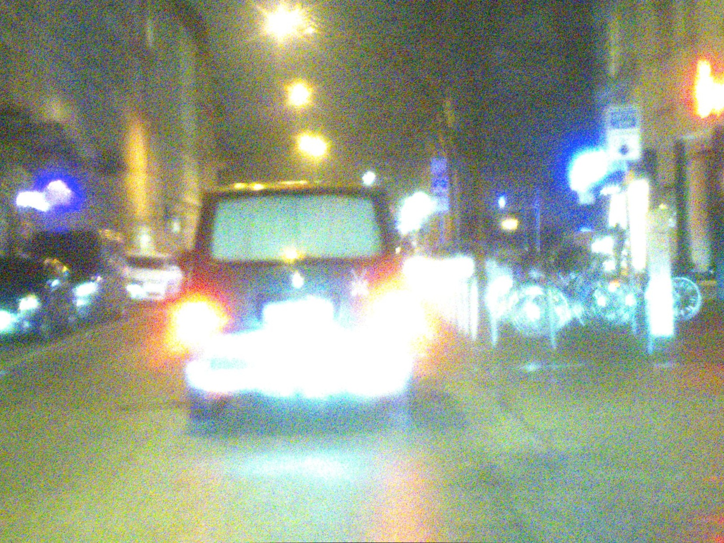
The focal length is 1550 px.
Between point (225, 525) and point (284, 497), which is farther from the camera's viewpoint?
point (284, 497)

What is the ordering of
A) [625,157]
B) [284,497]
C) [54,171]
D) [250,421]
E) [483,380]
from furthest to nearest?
[54,171] > [625,157] > [483,380] > [250,421] > [284,497]

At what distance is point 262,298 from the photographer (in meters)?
11.6

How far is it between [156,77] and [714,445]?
2707 inches

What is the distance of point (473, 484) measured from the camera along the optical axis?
9.35m

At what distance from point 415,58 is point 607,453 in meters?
30.0

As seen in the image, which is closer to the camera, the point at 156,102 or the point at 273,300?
the point at 273,300

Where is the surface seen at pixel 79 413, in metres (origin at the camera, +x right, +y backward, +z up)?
(-2.56, -14.05, -1.28)

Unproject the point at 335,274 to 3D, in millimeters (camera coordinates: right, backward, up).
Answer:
(-197, -11653, -24)

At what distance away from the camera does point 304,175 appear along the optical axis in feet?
38.2

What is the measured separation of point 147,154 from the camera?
241 ft

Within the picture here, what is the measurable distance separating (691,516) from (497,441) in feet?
9.87

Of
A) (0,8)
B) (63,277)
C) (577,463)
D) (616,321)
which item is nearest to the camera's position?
(577,463)

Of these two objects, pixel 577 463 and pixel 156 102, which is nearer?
pixel 577 463

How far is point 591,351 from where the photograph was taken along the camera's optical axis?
772 inches

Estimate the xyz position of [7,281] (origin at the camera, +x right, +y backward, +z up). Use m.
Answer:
(-5.78, -25.29, -0.17)

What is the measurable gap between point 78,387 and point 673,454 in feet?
26.2

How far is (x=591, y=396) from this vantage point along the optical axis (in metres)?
14.2

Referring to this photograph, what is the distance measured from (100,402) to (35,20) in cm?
3415

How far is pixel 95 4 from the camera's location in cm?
5965

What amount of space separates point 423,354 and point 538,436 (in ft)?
3.48

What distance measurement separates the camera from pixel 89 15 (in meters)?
58.1

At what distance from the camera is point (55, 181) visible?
50737mm
